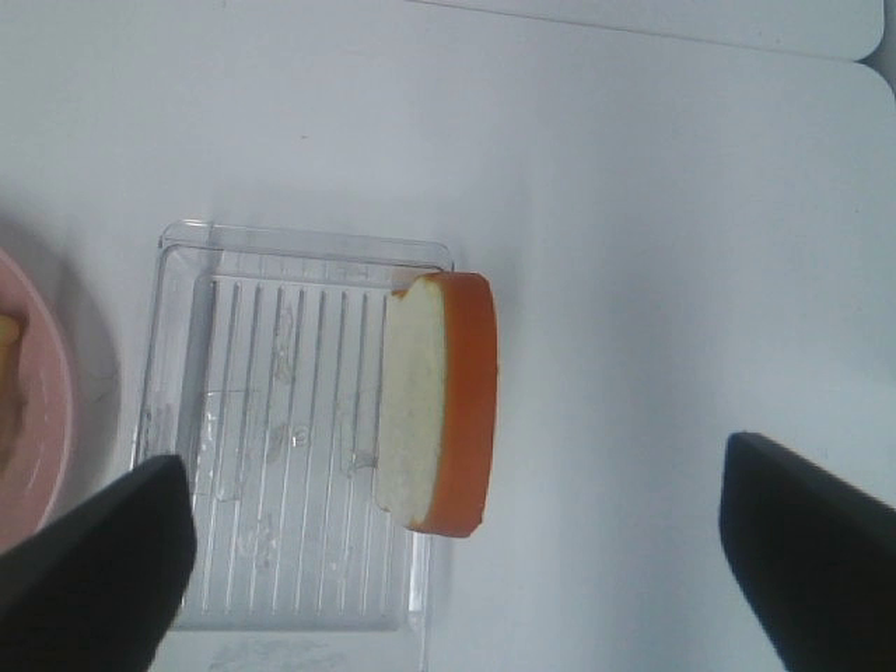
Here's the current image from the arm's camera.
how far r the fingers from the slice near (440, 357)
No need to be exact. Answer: About 124 mm.
